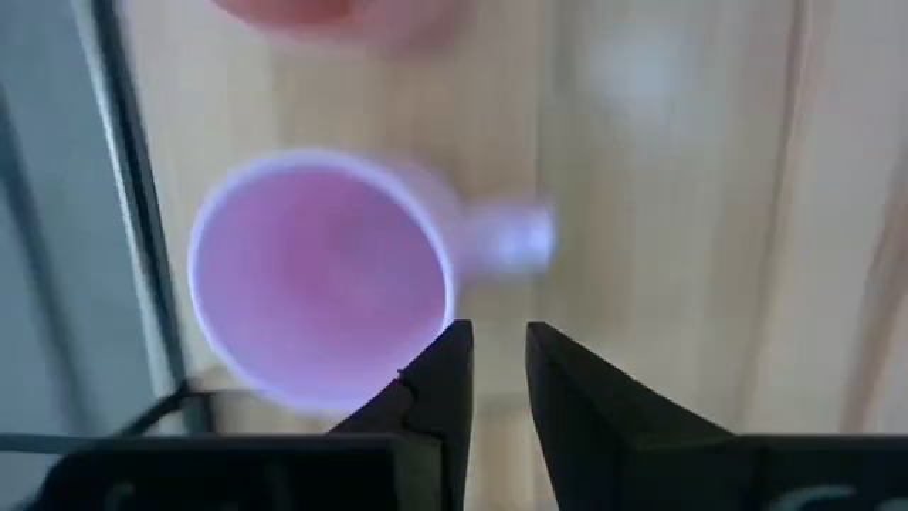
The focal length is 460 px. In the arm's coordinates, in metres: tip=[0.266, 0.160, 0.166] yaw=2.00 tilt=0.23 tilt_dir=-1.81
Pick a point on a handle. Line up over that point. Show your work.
Handle: at (505, 237)
Going straight down, the gripper lands at: (526, 242)
Error right in the picture ≈ -0.011 m
Error up in the picture ≈ 0.003 m
Picture right, in the arm's axes = (cos(yaw), sin(yaw)) = (cos(2.00), sin(2.00)) = (-0.416, 0.909)
Picture up, in the arm's axes = (-sin(yaw), cos(yaw)) = (-0.909, -0.416)
Move = error right · picture right + error up · picture up = -0.011 · (-0.416, 0.909) + 0.003 · (-0.909, -0.416) = (0.002, -0.011) m
Goal = tip + move = (0.266, 0.160) + (0.002, -0.011) = (0.268, 0.149) m
Distance to move = √(0.002² + (-0.011)²) = 0.011 m
Already lined up (within 0.02 m)? 0.011 < 0.02, so yes
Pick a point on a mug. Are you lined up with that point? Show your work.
Mug: at (319, 277)
Going straight down, the gripper lands at: (526, 242)
Error right in the picture ≈ -0.113 m
Error up in the picture ≈ -0.020 m
Picture right, in the arm's axes = (cos(yaw), sin(yaw)) = (cos(2.00), sin(2.00)) = (-0.416, 0.909)
Picture up, in the arm's axes = (-sin(yaw), cos(yaw)) = (-0.909, -0.416)
Move = error right · picture right + error up · picture up = -0.113 · (-0.416, 0.909) + (-0.020) · (-0.909, -0.416) = (0.065, -0.094) m
Goal = tip + move = (0.266, 0.160) + (0.065, -0.094) = (0.331, 0.066) m
Distance to move = √(0.065² + (-0.094)²) = 0.114 m
Lined up (within 0.02 m)? 0.114 ≥ 0.02, so no
